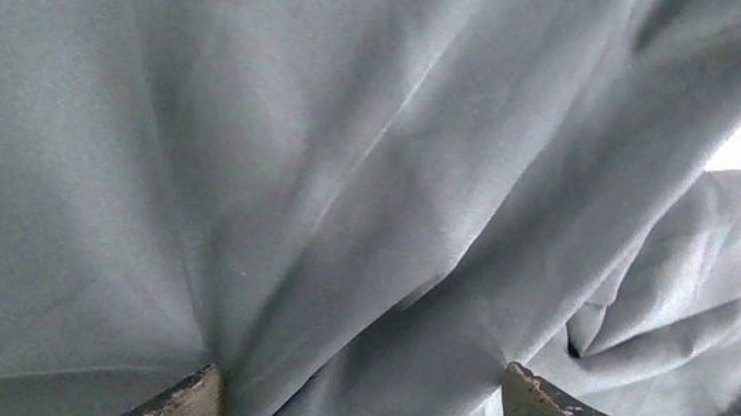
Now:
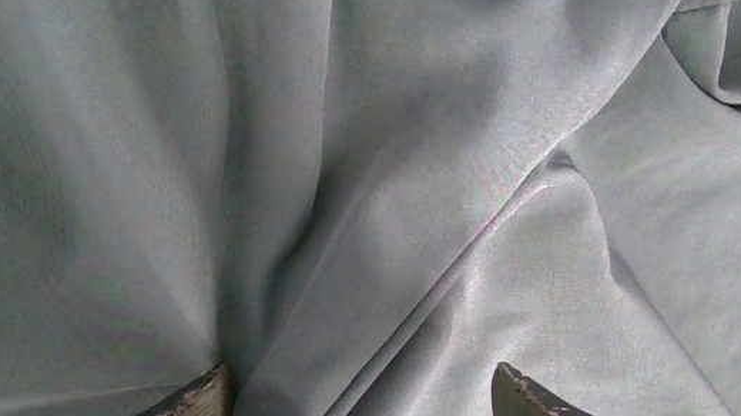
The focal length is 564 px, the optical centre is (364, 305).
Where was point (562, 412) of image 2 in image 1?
on the gripper
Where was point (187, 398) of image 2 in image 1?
on the gripper
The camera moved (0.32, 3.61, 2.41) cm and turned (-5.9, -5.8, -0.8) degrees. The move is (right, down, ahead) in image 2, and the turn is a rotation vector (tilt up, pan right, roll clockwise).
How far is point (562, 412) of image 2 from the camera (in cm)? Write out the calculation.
In image 1: it moves with the camera, so can't triangulate
Estimated depth ≈ 10.8 cm
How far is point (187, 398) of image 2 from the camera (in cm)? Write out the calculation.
In image 1: it moves with the camera, so can't triangulate
Estimated depth ≈ 11.8 cm
